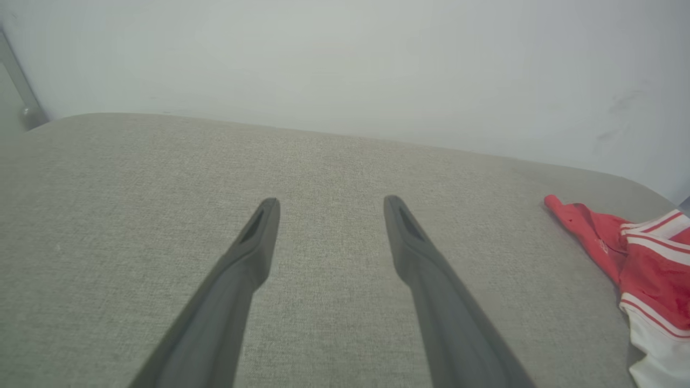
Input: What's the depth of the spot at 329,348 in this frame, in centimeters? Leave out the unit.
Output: 16.9
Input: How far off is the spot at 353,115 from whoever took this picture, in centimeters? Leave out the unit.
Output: 60.9
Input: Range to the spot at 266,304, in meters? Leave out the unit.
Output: 0.183
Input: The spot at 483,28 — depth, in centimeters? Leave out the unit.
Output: 50.6
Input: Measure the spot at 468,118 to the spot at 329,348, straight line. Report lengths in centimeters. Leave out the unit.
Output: 60.8
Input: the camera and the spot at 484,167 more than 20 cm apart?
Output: yes
